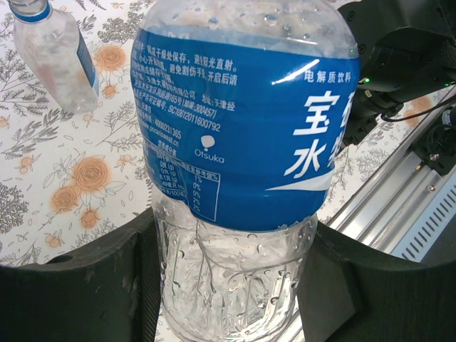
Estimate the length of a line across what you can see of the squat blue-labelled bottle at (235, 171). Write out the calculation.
True size ≈ 5.6 cm
Edges: (147, 171), (333, 171)
Apparent size = 333 - 147 = 186 px
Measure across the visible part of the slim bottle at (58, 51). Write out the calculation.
True size ≈ 5.9 cm
Edges: (27, 65), (84, 41)
Apparent size = √((84 - 27)² + (65 - 41)²) = 62 px
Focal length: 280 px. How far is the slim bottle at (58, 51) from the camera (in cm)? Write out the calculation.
Distance = focal length × true size / apparent size = 280 × 5.9 / 62 = 26.6 cm
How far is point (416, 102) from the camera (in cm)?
47.1
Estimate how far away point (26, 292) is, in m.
0.049
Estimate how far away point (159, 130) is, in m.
0.073
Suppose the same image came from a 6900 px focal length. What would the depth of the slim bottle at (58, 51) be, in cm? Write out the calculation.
Distance = focal length × true size / apparent size = 6900 × 5.9 / 62 = 656.6 cm
